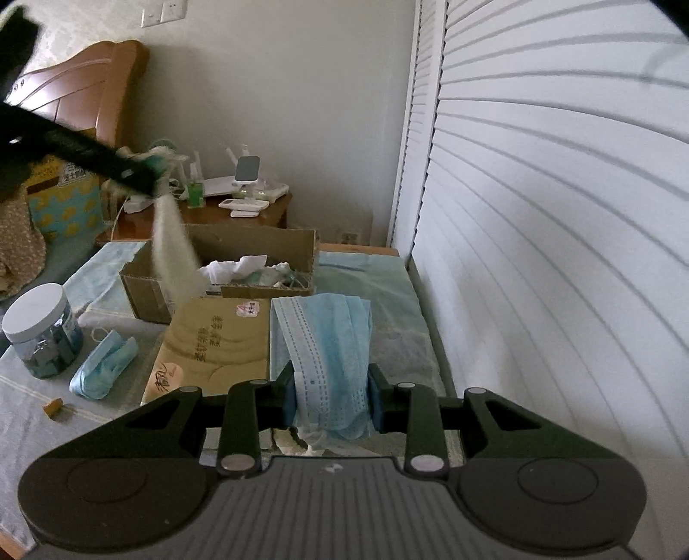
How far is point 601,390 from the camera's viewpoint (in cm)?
11.4

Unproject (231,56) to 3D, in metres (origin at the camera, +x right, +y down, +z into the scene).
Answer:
(-0.321, -0.751, 0.761)

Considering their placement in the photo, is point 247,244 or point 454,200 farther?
point 247,244

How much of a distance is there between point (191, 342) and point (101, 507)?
225 millimetres

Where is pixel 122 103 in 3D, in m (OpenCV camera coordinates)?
(-0.644, -0.585, 0.683)

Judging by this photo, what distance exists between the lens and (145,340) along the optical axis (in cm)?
32.3

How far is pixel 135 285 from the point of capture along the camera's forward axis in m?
0.314

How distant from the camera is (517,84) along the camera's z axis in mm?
190

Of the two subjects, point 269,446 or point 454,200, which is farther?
point 454,200

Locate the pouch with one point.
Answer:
(172, 254)

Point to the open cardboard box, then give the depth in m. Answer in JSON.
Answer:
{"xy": [276, 244], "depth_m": 0.427}

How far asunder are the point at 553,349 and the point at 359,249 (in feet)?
1.319

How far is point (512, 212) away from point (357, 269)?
27.6 cm

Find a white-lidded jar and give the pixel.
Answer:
[41,332]

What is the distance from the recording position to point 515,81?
193 millimetres

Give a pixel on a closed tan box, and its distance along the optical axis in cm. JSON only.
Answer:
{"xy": [215, 345], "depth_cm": 24.5}

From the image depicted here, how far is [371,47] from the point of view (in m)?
0.746

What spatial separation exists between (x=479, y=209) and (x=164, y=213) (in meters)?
0.277

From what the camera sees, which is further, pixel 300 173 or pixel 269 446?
pixel 300 173

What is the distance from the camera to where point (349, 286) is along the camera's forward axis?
43.2cm

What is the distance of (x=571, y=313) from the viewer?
147mm
